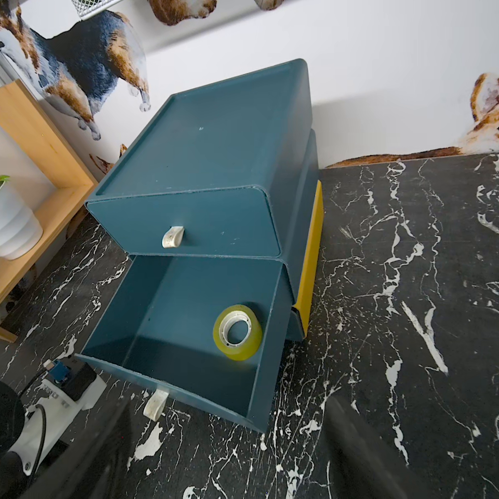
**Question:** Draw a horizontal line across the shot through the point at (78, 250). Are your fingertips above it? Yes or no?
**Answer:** No.

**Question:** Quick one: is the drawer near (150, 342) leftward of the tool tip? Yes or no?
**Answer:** yes

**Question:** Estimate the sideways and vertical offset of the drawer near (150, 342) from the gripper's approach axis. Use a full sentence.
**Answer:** To center the drawer near (150, 342) on the tool axis, the gripper moves 9.4cm to the left and 14.6cm down.

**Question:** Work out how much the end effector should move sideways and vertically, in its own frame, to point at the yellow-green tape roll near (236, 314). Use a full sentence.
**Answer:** In the tool frame, pointing the fingers straight at the yellow-green tape roll near (236, 314) calls for a shift of 0.6cm to the right and 9.7cm down.

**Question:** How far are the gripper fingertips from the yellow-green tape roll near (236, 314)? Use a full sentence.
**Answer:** The yellow-green tape roll near (236, 314) lies roughly 19.9cm from the fingertips.

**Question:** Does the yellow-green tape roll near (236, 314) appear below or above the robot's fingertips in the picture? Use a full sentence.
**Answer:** In the picture, the yellow-green tape roll near (236, 314) is above the robot's fingertips.

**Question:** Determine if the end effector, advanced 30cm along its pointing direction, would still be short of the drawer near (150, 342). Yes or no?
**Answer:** no

